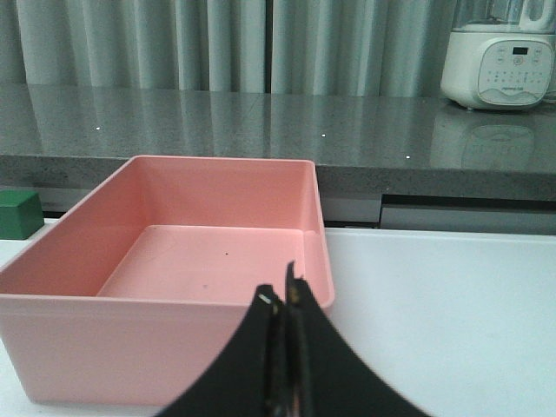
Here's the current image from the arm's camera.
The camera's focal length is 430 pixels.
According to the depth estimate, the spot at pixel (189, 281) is 47.2 centimetres from the camera.
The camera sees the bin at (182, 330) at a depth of 29.1 centimetres.
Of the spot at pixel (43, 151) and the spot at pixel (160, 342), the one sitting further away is the spot at pixel (43, 151).
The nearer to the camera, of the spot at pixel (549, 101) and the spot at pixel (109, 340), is the spot at pixel (109, 340).
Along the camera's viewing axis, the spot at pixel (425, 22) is 104.1 centimetres out.
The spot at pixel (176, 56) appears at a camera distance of 115.9 centimetres.
